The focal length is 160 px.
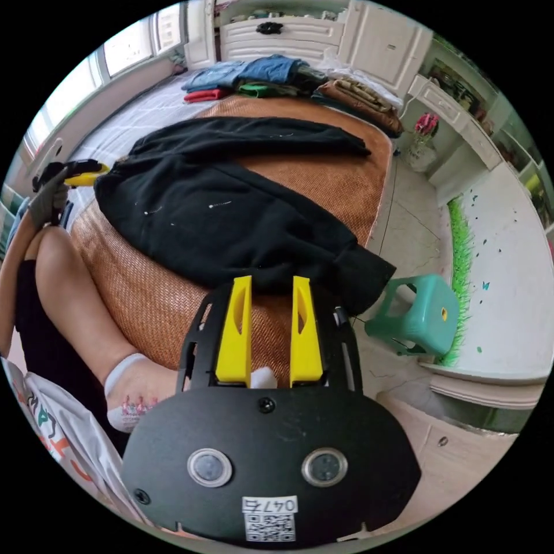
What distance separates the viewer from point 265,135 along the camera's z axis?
1.029 feet

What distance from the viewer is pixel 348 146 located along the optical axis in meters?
0.308

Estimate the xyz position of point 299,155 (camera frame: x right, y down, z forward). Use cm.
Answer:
(5.2, -28.2, 31.3)

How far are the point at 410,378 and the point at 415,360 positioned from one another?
0.128 meters

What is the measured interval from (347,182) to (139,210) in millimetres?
433

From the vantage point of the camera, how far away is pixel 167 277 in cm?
21.9

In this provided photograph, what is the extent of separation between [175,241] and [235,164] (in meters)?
0.199

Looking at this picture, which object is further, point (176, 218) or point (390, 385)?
point (390, 385)

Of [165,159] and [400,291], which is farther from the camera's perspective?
[400,291]

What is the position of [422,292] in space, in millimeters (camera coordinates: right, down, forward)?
(603, 63, 508)

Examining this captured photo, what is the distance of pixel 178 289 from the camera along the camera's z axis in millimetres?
214

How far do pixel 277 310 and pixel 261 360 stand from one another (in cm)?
7.1

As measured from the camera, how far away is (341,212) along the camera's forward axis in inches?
10.71

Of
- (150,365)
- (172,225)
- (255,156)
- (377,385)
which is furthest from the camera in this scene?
(377,385)

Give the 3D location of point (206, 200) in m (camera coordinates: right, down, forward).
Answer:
(-0.122, -0.131, 0.246)

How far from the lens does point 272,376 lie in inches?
7.25

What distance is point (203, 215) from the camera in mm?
236

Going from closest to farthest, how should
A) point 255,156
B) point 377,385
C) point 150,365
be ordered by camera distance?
point 150,365, point 255,156, point 377,385

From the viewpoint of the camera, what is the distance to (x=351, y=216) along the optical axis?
0.895 feet

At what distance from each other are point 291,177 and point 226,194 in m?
0.133

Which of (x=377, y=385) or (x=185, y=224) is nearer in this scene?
(x=185, y=224)

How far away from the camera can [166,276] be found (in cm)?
21.9

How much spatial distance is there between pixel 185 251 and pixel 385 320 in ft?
2.679
